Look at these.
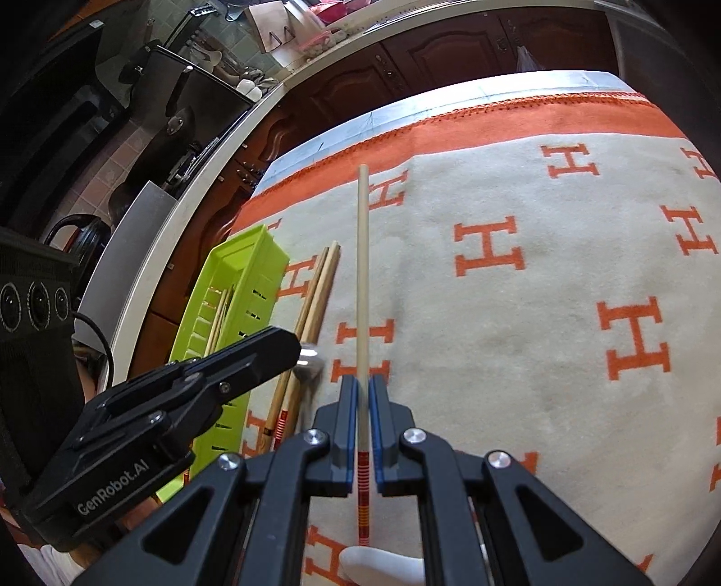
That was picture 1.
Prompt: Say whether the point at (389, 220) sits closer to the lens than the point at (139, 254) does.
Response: Yes

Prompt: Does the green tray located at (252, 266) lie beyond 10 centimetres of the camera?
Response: Yes

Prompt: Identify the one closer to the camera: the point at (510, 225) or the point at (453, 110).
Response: point at (510, 225)

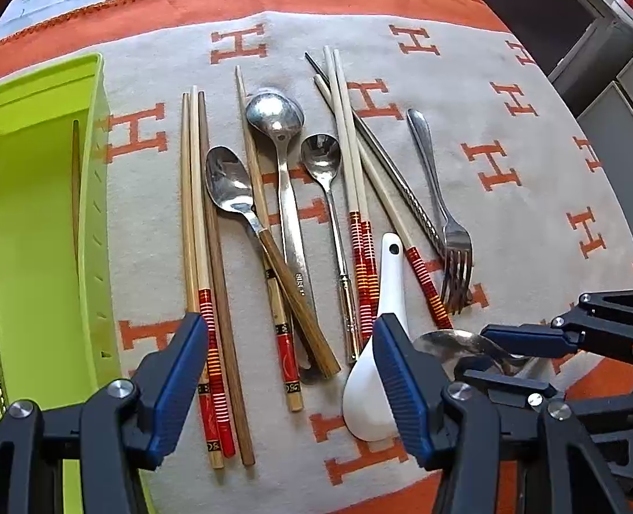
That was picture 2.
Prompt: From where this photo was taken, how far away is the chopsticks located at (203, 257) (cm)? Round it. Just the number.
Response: 19

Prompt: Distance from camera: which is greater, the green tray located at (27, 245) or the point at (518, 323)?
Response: point at (518, 323)

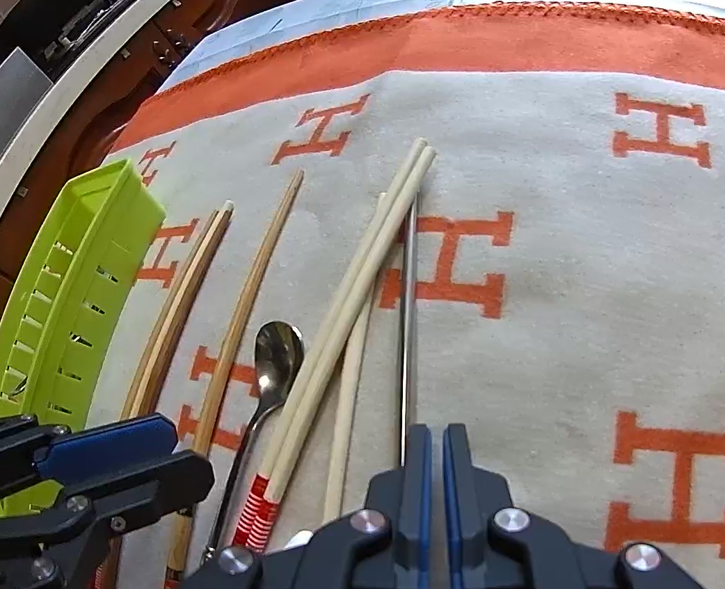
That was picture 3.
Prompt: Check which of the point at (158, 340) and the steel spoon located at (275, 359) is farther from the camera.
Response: point at (158, 340)

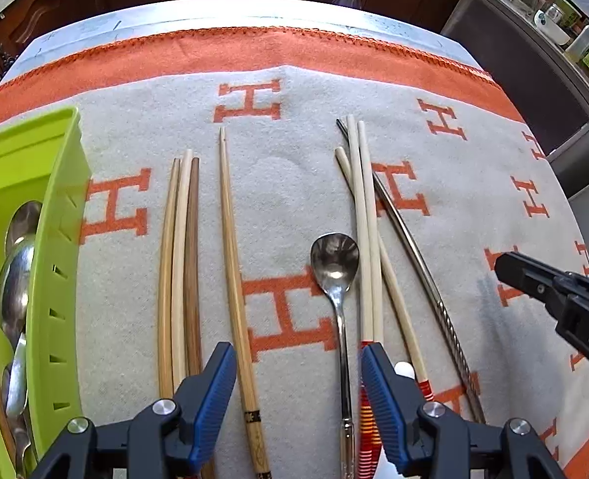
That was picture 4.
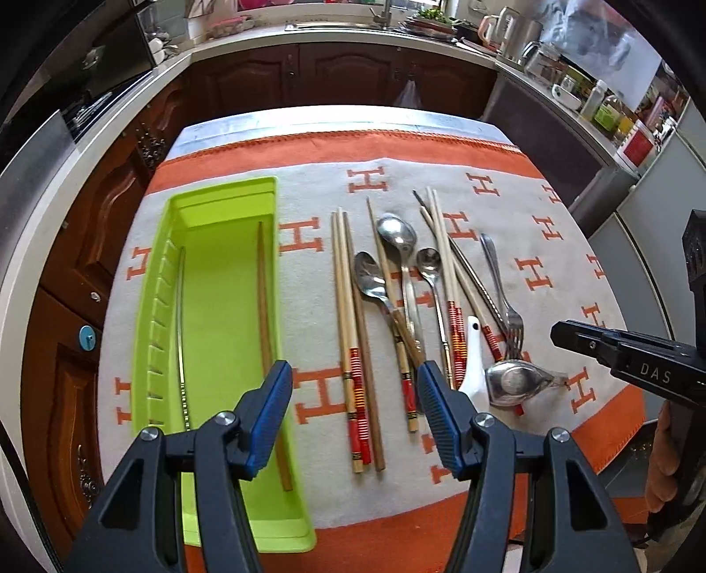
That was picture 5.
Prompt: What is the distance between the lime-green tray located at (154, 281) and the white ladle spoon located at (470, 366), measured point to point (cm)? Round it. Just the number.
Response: 27

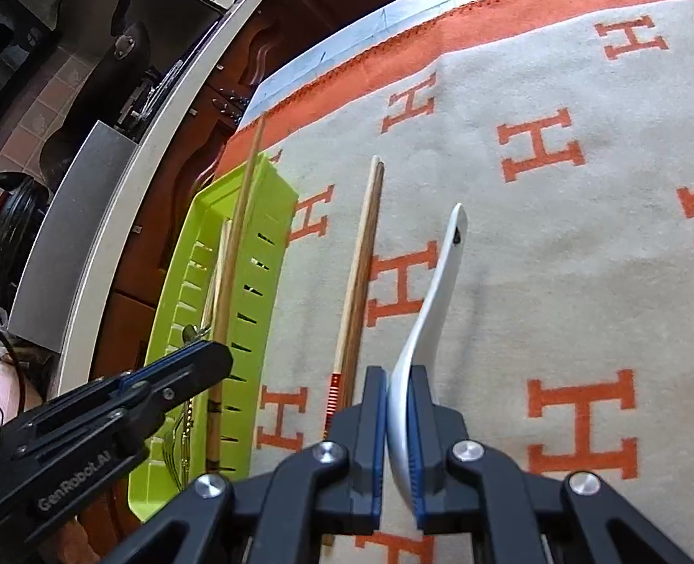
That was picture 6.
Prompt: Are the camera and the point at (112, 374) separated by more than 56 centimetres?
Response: No

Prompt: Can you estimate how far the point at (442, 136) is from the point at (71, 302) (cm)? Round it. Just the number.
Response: 51

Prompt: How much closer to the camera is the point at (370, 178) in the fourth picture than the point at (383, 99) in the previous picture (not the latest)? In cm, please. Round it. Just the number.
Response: 60

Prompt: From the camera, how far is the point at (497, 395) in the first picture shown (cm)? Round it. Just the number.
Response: 13

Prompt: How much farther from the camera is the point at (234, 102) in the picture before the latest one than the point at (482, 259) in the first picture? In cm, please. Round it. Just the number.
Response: 51

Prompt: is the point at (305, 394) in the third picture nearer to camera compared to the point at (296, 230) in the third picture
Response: Yes

